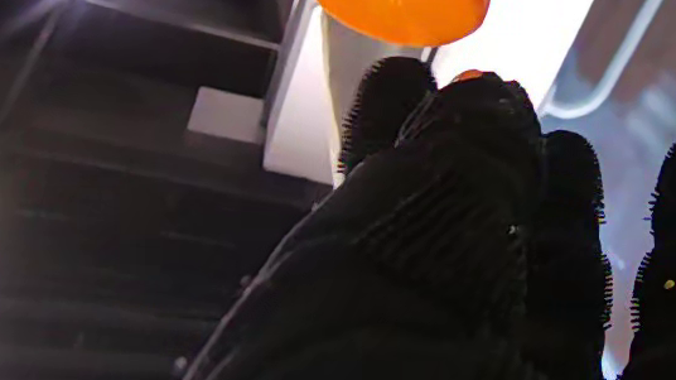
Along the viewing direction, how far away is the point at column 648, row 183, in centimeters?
About 87.0 centimeters.
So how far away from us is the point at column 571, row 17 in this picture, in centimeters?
Approximately 103.1 centimeters.
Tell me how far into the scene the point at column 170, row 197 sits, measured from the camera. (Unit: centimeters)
I'd estimate 425.6 centimeters.
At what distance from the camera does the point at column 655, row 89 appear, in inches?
The depth is 34.9 inches.
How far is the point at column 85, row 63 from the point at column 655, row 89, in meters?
Roughly 4.775 meters in a straight line.
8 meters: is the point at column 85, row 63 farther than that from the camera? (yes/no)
no
